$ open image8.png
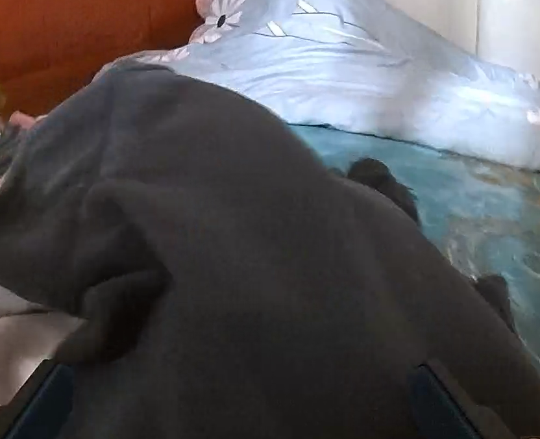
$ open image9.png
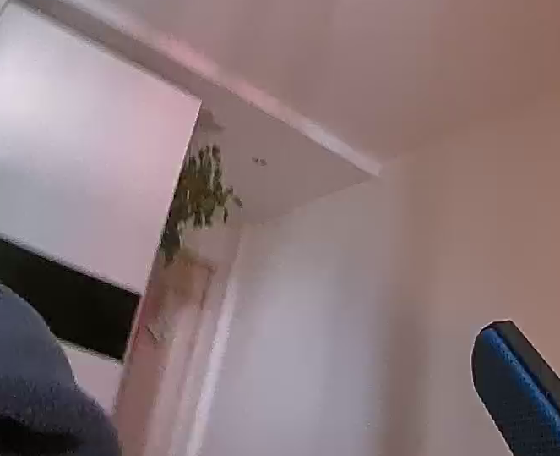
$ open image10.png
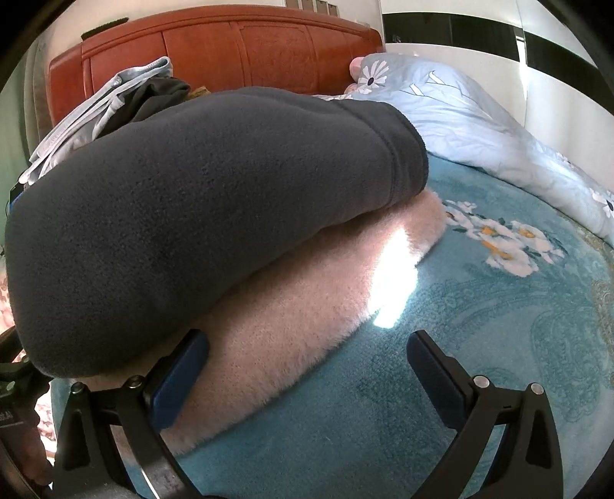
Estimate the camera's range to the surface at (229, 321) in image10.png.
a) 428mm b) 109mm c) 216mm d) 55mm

b

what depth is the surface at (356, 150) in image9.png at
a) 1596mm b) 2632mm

b

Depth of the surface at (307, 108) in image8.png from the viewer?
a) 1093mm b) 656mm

b

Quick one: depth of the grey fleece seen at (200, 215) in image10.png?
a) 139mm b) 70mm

b

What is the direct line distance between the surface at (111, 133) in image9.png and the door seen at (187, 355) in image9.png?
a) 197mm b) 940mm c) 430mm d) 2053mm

d

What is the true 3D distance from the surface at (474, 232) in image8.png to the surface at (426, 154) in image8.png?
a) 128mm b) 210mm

b

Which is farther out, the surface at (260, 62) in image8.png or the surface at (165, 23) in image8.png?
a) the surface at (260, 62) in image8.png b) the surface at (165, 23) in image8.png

b

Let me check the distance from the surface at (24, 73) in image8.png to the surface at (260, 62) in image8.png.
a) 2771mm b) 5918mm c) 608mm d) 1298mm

c

